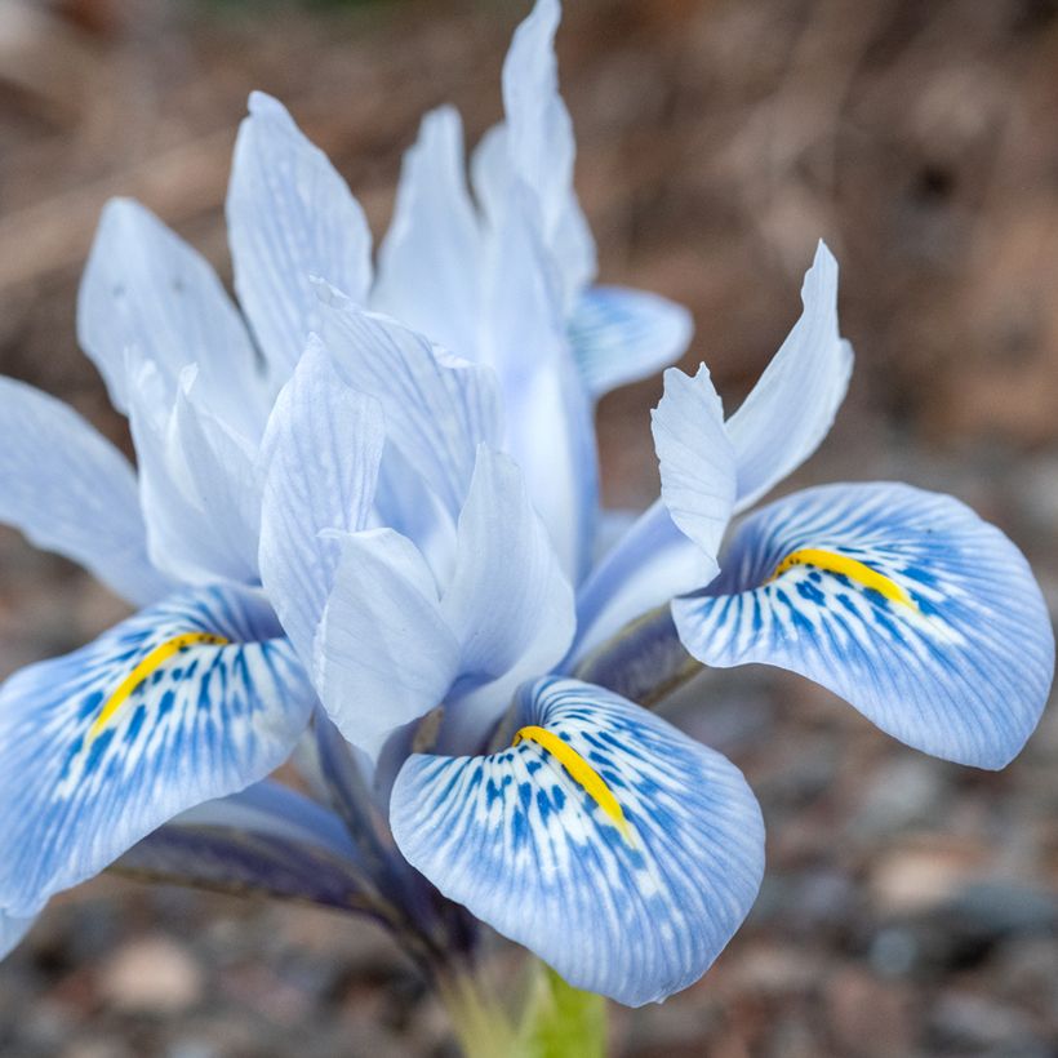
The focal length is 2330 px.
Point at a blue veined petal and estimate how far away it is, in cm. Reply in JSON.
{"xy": [591, 841], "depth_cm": 14.9}
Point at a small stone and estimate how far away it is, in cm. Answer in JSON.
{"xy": [151, 978], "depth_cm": 25.3}
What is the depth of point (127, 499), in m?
0.183
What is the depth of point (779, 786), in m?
0.273
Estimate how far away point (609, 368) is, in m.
0.207
